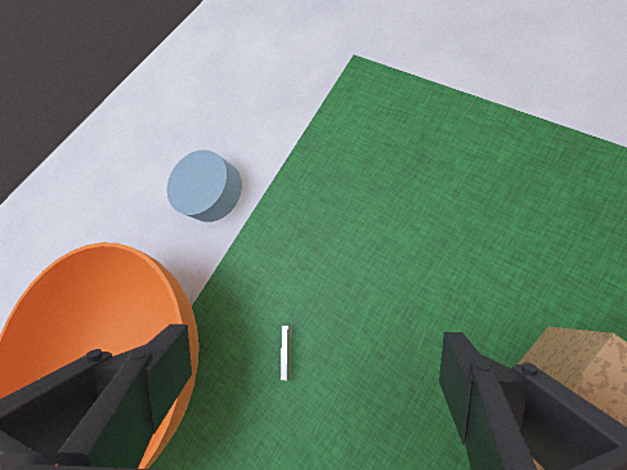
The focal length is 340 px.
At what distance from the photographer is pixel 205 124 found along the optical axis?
1.105 feet

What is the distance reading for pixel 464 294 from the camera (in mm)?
225

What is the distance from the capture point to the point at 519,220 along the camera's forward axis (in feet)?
0.73

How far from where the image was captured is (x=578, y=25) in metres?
0.24

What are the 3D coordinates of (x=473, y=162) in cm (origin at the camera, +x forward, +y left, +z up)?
(24.1, -11.6, 5.3)

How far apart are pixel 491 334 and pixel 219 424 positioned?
7.90 inches

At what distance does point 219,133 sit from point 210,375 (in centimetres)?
21.1

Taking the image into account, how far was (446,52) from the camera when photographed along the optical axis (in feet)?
0.88

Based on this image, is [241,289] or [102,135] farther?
[102,135]

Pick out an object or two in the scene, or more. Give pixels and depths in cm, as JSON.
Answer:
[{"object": "cylinder", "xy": [204, 186], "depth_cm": 28.9}, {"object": "bowl", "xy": [90, 317], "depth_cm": 31.0}]

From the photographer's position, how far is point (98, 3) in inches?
74.80

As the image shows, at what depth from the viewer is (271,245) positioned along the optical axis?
282 mm

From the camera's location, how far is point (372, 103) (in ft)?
0.91

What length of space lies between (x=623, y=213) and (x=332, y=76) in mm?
238

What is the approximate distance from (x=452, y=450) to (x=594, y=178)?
0.19 metres

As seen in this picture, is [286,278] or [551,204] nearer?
[551,204]

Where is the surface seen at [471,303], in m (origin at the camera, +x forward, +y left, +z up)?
(0.223, -0.104, -0.044)
